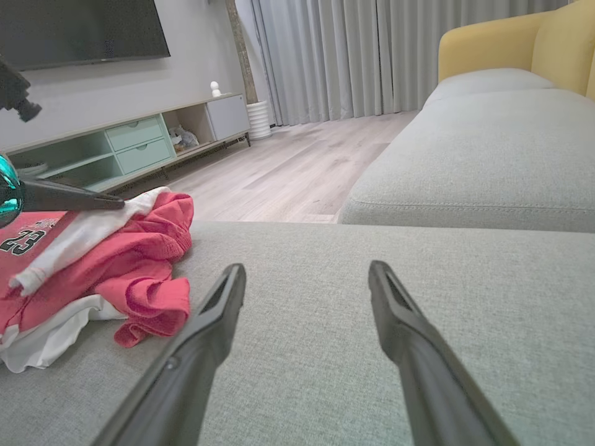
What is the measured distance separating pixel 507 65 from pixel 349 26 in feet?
5.62

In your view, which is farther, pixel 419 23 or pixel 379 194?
pixel 419 23

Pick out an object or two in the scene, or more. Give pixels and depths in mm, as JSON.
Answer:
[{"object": "garment", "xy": [142, 259], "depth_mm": 292}]

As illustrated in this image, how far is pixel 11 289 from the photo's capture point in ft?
0.78

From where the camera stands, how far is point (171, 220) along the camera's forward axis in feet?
1.13

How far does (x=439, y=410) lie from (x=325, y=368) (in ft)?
0.42

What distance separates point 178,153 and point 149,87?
1.976 ft

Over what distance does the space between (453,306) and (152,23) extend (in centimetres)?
297.5

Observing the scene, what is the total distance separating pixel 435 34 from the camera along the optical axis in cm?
294.2

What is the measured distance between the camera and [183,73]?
2.79 meters

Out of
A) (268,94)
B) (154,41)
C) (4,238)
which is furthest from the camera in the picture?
(268,94)

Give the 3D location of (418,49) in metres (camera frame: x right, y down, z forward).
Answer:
(1.170, -1.685, 3.051)

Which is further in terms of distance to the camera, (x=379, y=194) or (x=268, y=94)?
(x=268, y=94)

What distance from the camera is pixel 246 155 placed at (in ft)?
9.05

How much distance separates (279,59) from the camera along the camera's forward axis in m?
3.68

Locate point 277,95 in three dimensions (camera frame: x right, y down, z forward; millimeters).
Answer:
(-238, -1559, 3872)

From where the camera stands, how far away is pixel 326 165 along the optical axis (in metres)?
2.00

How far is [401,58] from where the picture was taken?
314.2 centimetres
